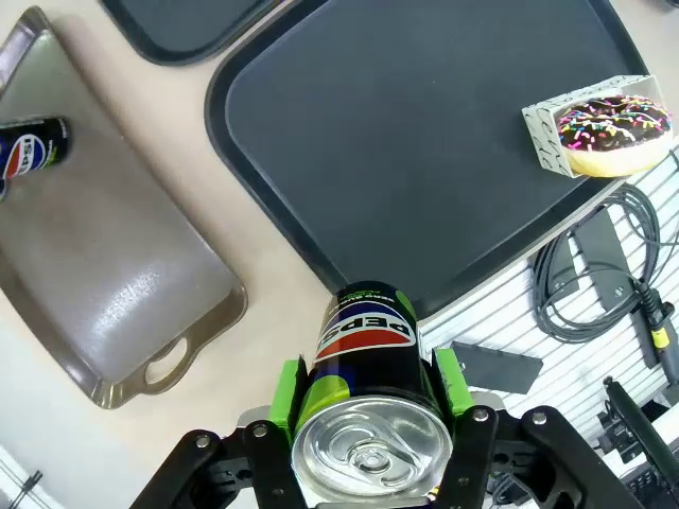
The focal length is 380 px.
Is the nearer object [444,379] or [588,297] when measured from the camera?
[444,379]

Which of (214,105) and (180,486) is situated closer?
(180,486)

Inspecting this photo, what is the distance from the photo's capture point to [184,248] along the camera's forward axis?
0.324 m

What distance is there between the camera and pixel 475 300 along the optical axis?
0.499m

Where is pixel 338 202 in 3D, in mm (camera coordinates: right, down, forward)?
(-7, -57, 302)

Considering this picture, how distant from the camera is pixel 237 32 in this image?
250 millimetres

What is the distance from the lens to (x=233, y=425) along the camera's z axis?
1.351 feet

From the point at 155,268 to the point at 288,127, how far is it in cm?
18.2

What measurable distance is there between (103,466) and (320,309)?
49.6cm

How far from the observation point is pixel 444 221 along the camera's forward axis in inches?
11.98

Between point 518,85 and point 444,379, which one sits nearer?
point 444,379

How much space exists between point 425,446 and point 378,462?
0.015m

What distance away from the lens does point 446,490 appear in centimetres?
7.1

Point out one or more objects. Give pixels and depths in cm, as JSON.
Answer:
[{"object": "counter", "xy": [192, 159], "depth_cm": 29.4}, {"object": "brown tray", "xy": [118, 266], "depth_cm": 33.4}, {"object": "upright soda can", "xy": [366, 337], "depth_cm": 13.3}]

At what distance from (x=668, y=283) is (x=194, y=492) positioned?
2.261ft

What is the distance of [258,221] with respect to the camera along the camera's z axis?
1.025 ft

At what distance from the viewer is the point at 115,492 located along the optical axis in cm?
52.0

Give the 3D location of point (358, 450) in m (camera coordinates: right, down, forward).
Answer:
(0.003, 0.051, 0.103)
